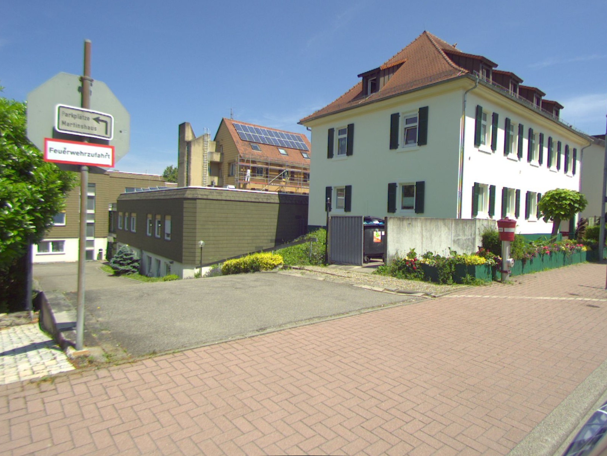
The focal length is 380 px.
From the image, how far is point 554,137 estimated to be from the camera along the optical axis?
24898 millimetres

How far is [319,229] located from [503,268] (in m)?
7.83

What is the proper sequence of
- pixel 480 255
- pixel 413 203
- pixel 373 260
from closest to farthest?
pixel 480 255 < pixel 373 260 < pixel 413 203

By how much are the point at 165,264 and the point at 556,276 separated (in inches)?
901

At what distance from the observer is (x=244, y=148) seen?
45.3m

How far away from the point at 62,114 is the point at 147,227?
2737 centimetres

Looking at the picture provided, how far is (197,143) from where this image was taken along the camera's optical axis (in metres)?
46.3

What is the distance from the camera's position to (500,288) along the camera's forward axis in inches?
302

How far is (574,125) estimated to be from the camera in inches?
1087

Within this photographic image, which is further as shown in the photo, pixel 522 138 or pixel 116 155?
pixel 522 138

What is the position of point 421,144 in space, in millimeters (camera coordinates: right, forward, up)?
(5943, 18839, 4024)

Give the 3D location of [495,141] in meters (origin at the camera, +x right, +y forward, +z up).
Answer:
(9.91, 19.32, 4.28)

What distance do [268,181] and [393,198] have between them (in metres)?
28.4

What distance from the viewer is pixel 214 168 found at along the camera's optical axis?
48764 mm

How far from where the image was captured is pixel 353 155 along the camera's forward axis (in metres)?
22.5

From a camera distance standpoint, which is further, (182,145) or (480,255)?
(182,145)

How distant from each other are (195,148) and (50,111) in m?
44.7

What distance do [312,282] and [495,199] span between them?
580 inches

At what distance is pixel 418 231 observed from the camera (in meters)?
11.3

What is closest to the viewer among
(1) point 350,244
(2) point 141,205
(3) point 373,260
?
(1) point 350,244

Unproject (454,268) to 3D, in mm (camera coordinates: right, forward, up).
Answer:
(3353, 8340, -856)

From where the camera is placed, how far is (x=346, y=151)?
22962 mm

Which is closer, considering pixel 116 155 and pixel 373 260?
pixel 116 155
